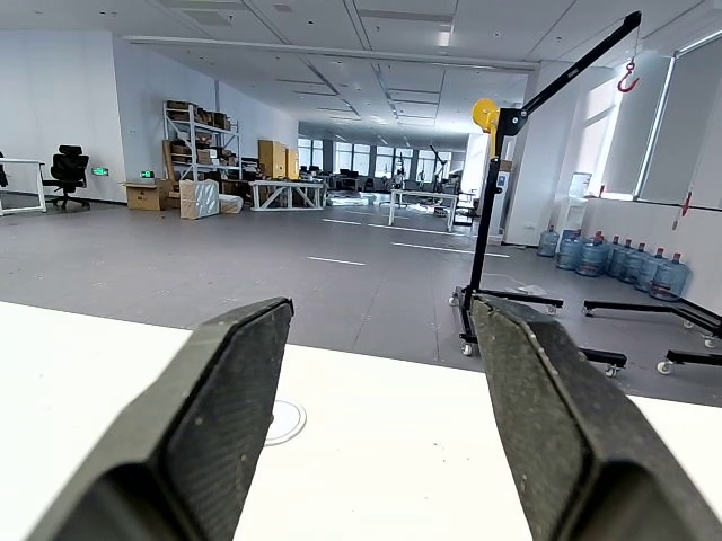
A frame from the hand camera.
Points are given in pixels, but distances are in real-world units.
The segment joining pixel x=278, y=302 and pixel x=226, y=419 has a length of 3.5 cm.
From the camera, pixel x=308, y=374 is more distant than pixel x=470, y=476 by 10.6 cm.
The camera depth at pixel x=278, y=302 is 9.2 cm.
The camera sees pixel x=421, y=396 at a depth of 34.2 cm.
